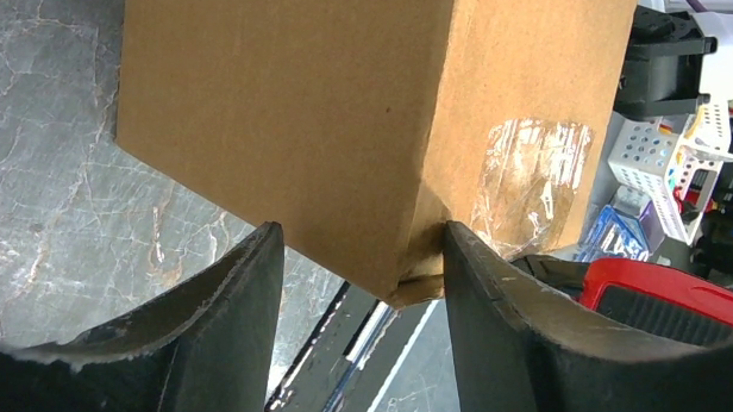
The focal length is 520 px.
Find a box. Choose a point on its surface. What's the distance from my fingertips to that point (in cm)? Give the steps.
Where the fingertips would meet: pixel (359, 229), depth ≈ 14.9 cm
Box: pixel (377, 25), depth ≈ 13.0 cm
Ahead = object depth − fingertip depth = 13.0 − 14.9 = -1.9 cm
Right of the fingertips ≈ 0.5 cm
Down from the fingertips ≈ -5.4 cm
Straight-line distance = √(ahead² + right² + down²) = √((-1.9)² + 0.5² + (-5.4)²) = 5.7 cm
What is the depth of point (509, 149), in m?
0.154
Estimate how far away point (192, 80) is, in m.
0.194
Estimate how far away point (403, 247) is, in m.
0.131
